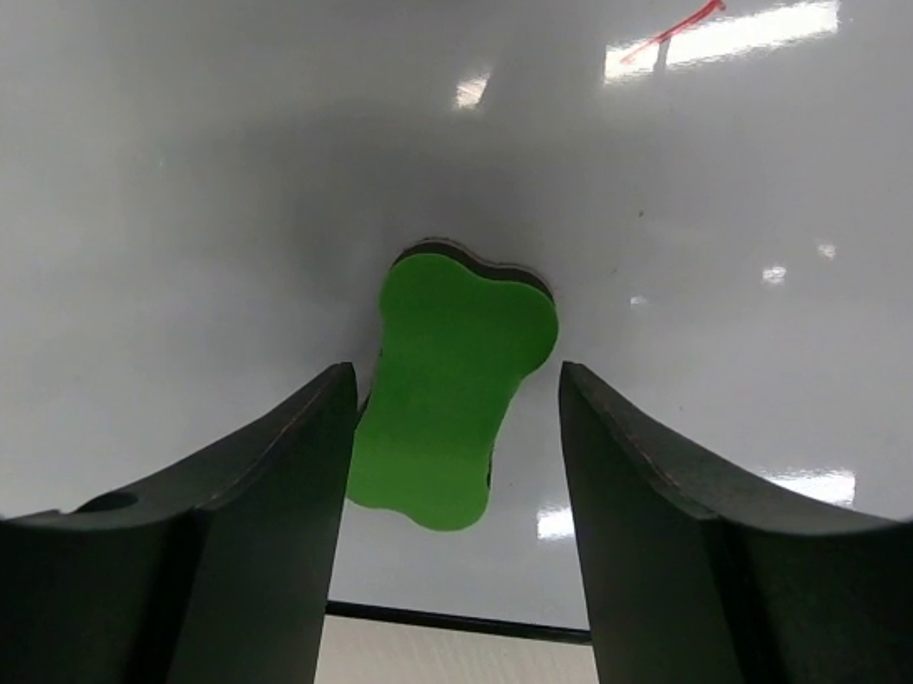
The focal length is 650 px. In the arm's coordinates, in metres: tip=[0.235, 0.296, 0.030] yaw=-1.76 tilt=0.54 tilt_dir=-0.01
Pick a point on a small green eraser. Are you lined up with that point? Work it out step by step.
Small green eraser: at (468, 322)
Where the gripper would land: (458, 370)
Offset right in the image ≈ 0.002 m
Offset up in the image ≈ 0.013 m
Image right, in the arm's axes = (cos(yaw), sin(yaw)) = (cos(-1.76), sin(-1.76)) = (-0.188, -0.982)
Image up, in the arm's axes = (-sin(yaw), cos(yaw)) = (0.982, -0.188)
Move = offset right · image right + offset up · image up = 0.002 · (-0.188, -0.982) + 0.013 · (0.982, -0.188) = (0.012, -0.004) m
New position = tip + move = (0.235, 0.296) + (0.012, -0.004) = (0.247, 0.292) m
Distance to move = √(0.012² + (-0.004)²) = 0.013 m
Lined up (within 0.02 m)? 0.013 < 0.02, so yes
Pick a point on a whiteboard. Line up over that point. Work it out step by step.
Whiteboard: at (201, 107)
Where the gripper would land: (458, 370)
Offset right in the image ≈ -0.063 m
Offset up in the image ≈ 0.060 m
Image right, in the arm's axes = (cos(yaw), sin(yaw)) = (cos(-1.76), sin(-1.76)) = (-0.188, -0.982)
Image up, in the arm's axes = (-sin(yaw), cos(yaw)) = (0.982, -0.188)
Move = offset right · image right + offset up · image up = -0.063 · (-0.188, -0.982) + 0.060 · (0.982, -0.188) = (0.071, 0.051) m
New position = tip + move = (0.235, 0.296) + (0.071, 0.051) = (0.306, 0.347) m
Distance to move = √(0.071² + 0.051²) = 0.087 m
Already lined up (within 0.02 m)? 0.087 ≥ 0.02, so no
